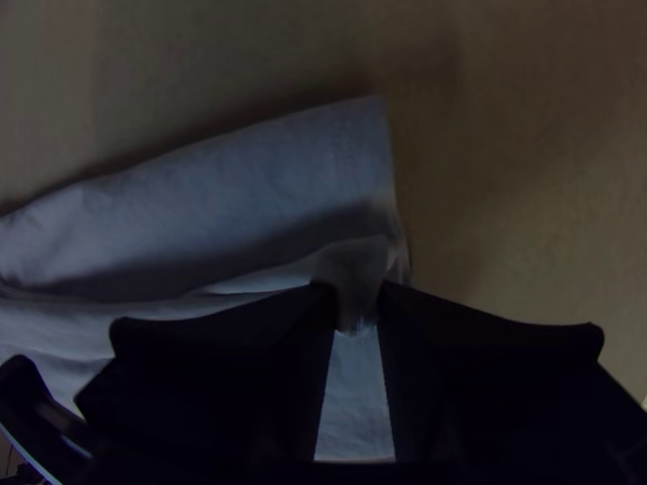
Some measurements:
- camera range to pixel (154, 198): 4.3 in
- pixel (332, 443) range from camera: 5.7 in
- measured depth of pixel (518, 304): 5.2 in
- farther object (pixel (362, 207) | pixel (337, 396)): Pixel (337, 396)
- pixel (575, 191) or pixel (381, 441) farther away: Pixel (381, 441)
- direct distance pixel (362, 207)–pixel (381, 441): 5.1 in
